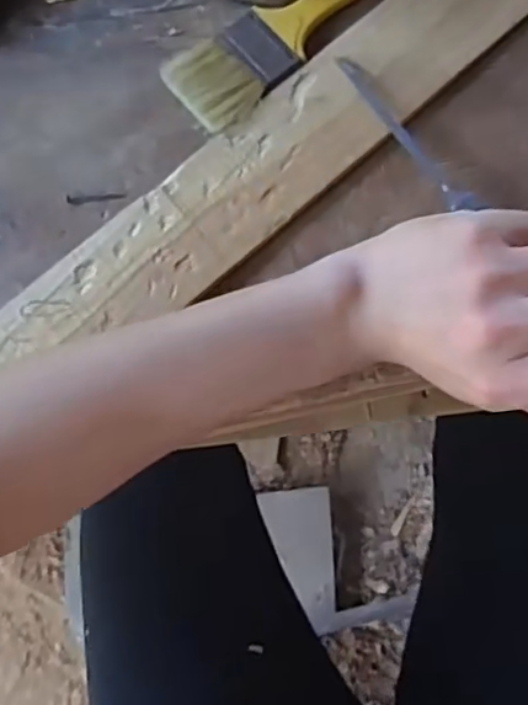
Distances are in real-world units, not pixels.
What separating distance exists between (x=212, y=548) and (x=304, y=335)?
1.161 ft

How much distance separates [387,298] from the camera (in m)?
0.30

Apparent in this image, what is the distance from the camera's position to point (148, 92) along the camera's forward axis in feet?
1.25

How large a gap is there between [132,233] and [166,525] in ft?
1.08

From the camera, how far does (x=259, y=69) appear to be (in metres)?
0.37

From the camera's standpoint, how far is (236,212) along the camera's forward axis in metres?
0.36

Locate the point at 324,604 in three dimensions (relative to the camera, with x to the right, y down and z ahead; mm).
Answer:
(88, 342, 1035)

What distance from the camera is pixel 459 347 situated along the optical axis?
0.27 m

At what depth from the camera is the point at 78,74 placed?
385 millimetres

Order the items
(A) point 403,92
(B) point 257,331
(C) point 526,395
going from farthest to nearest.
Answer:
(A) point 403,92 → (B) point 257,331 → (C) point 526,395

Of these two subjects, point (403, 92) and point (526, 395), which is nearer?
point (526, 395)

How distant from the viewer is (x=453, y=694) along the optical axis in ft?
1.87

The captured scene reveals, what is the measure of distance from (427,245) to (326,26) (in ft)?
0.56

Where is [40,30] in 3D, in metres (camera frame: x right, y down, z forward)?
(-0.130, -0.188, 0.394)

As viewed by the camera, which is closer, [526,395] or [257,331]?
[526,395]

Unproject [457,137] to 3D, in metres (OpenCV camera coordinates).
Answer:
(0.106, -0.119, 0.363)

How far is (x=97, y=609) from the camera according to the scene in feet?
1.97

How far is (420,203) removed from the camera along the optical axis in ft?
1.18

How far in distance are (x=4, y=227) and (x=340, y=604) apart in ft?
2.74

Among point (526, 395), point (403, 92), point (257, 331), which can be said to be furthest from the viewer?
point (403, 92)

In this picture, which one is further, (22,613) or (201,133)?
(22,613)

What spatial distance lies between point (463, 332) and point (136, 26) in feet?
0.87

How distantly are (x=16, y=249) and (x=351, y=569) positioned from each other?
0.82 meters
